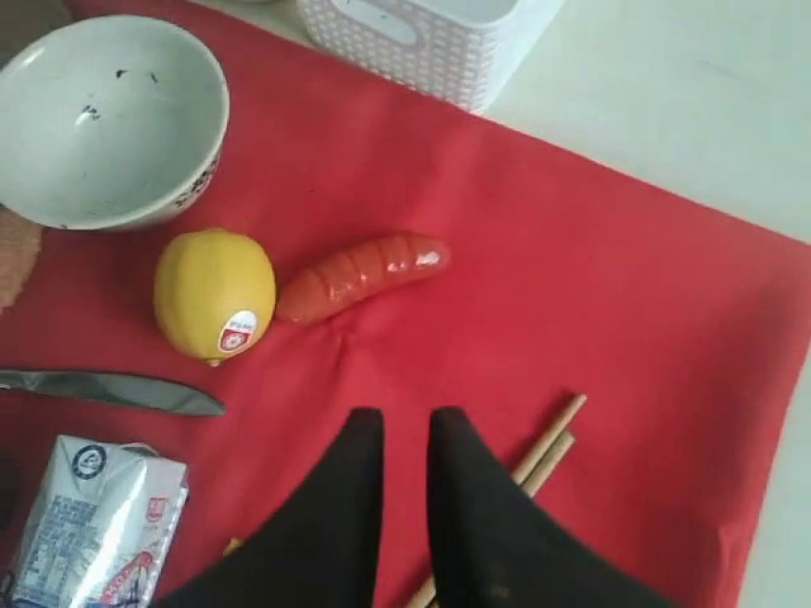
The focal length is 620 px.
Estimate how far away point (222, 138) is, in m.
0.310
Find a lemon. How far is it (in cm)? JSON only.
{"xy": [216, 284], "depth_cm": 28.3}
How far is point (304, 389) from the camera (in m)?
0.318
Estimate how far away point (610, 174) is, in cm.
34.5
